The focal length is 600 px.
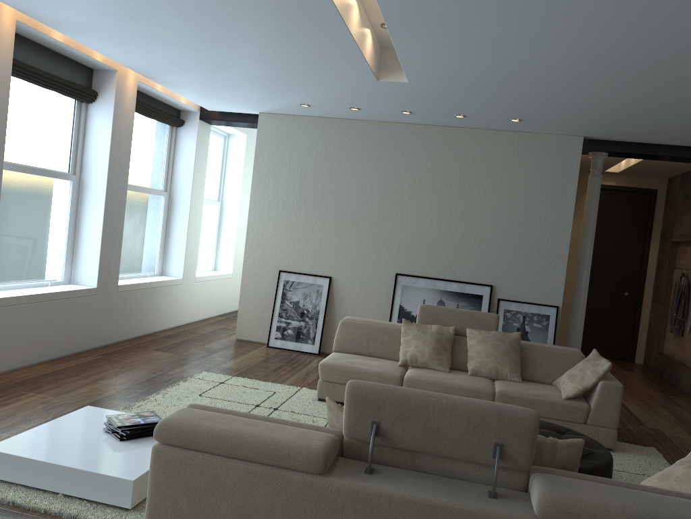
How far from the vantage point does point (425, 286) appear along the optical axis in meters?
7.36

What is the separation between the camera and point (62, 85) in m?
5.87

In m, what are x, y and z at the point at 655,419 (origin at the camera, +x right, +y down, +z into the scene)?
(3.22, 1.66, 6.21)

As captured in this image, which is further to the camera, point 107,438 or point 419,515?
point 107,438

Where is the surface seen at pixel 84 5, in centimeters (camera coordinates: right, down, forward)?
(-192, -186, 439)

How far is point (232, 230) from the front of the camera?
10099mm

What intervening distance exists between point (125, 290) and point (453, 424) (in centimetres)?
550

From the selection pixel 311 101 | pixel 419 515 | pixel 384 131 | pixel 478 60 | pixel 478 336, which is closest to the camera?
pixel 419 515

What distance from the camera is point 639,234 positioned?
381 inches

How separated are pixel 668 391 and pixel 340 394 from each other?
15.9ft

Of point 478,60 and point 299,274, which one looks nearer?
point 478,60

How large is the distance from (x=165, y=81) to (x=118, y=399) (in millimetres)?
3541

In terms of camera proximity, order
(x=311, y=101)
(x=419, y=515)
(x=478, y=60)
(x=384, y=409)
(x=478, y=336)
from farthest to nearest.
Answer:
1. (x=311, y=101)
2. (x=478, y=336)
3. (x=478, y=60)
4. (x=384, y=409)
5. (x=419, y=515)

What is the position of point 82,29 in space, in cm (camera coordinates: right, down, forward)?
(-219, -191, 499)

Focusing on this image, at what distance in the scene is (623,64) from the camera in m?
4.33

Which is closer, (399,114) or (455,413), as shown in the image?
(455,413)

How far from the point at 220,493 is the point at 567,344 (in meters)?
6.02

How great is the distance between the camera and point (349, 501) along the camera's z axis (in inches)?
92.0

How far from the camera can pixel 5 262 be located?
558 cm

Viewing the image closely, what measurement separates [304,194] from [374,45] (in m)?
2.81

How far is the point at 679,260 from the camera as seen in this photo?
885 cm

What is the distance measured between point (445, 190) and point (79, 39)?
168 inches

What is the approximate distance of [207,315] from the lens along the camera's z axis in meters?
9.33
